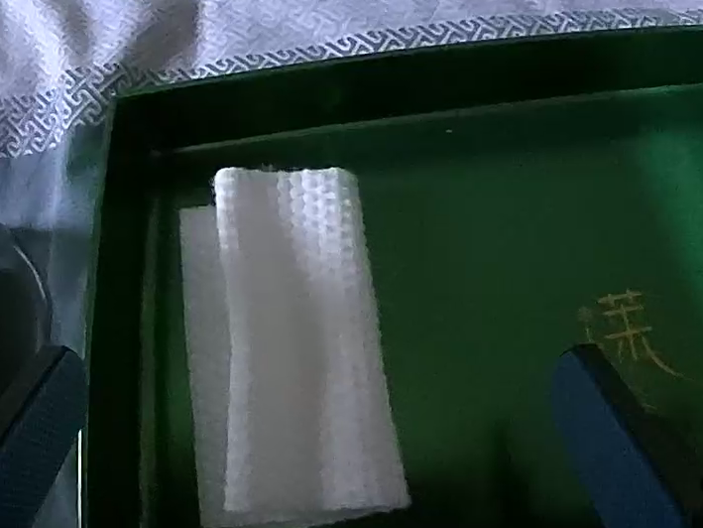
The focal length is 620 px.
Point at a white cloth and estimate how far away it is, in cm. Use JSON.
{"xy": [295, 441], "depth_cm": 14.0}
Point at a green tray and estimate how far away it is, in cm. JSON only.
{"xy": [559, 190], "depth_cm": 18.5}
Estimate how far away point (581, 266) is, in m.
0.17
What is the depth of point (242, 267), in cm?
16.0
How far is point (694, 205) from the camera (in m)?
0.18
